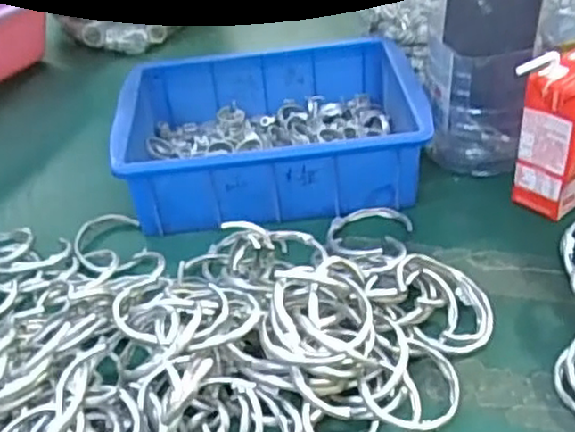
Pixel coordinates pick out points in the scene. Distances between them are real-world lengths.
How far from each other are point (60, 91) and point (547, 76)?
0.524 m

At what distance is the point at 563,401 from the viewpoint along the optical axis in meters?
0.390

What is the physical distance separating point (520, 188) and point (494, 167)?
0.047 metres

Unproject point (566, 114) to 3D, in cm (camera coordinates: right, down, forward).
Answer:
(18.8, -6.8, 46.4)

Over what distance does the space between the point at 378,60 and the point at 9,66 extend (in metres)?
0.419

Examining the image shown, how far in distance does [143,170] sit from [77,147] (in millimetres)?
189

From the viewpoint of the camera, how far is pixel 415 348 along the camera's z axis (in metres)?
0.420

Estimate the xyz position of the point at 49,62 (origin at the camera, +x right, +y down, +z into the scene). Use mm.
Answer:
(-292, -189, 826)

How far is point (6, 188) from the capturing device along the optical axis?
1.990 ft

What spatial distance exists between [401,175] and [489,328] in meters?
0.138

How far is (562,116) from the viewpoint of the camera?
0.467m

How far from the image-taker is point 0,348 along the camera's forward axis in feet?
1.243

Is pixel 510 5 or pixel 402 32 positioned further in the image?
pixel 402 32

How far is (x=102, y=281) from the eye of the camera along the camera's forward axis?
47.7 cm

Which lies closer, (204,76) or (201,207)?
(201,207)

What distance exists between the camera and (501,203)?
535 millimetres

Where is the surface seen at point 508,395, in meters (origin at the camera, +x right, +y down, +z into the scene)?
(0.128, 0.104, 0.398)

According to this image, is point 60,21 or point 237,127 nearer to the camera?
point 237,127

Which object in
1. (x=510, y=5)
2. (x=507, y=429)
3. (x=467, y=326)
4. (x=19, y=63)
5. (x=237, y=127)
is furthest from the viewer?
(x=19, y=63)

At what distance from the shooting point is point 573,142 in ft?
1.545

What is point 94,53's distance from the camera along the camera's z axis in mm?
817

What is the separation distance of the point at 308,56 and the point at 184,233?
208 mm

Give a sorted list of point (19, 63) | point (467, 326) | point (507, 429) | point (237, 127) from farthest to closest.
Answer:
1. point (19, 63)
2. point (237, 127)
3. point (467, 326)
4. point (507, 429)
